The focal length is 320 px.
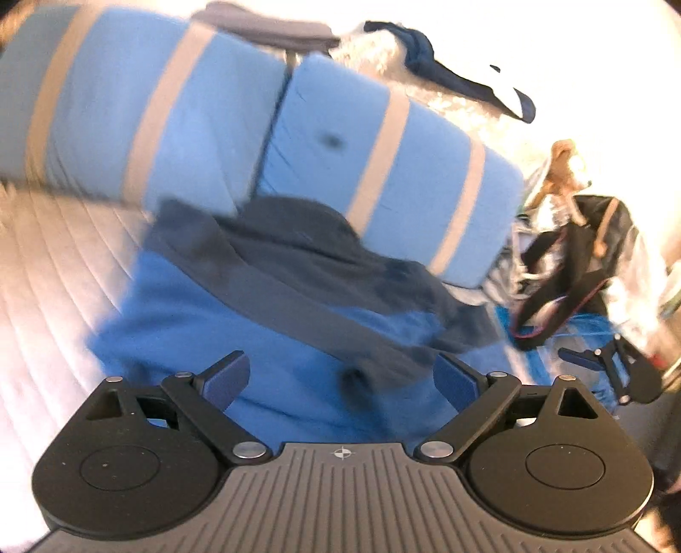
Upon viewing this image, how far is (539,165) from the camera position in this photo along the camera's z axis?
0.72m

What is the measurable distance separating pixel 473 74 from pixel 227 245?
591mm

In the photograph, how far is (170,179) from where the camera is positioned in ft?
1.33

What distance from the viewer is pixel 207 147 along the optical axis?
40.4 centimetres

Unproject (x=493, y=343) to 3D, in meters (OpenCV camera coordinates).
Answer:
(0.284, 0.105, 0.529)

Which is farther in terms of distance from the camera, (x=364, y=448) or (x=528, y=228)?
(x=528, y=228)

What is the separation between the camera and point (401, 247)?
588 millimetres

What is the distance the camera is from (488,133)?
2.109 ft

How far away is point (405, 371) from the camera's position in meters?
0.34

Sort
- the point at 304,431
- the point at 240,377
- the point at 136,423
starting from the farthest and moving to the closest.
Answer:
the point at 304,431 > the point at 240,377 > the point at 136,423

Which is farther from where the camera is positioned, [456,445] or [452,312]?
[452,312]

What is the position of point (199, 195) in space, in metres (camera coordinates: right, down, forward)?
(-0.214, -0.139, 0.432)

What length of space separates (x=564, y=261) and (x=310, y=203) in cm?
64.0

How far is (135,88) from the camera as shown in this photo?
312mm

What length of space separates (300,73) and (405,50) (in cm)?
24.3

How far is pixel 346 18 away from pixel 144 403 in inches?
33.16

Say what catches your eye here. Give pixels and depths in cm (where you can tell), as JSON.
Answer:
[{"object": "white quilted bedcover", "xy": [55, 255]}, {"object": "dark grey collar", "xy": [301, 218], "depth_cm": 48.0}]

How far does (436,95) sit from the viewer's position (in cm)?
56.3
